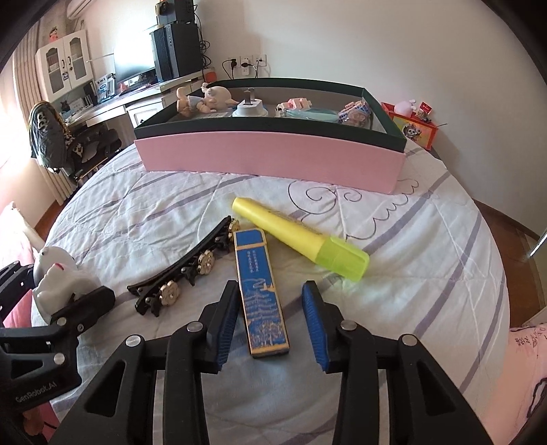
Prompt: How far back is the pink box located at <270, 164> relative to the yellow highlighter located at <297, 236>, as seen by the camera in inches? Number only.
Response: 2.4

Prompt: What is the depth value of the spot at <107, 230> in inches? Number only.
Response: 6.2

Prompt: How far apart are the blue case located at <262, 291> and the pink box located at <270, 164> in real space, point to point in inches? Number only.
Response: 4.8

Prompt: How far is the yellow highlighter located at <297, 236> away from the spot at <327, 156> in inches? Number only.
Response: 3.3

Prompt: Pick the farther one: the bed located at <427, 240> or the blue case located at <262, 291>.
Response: bed

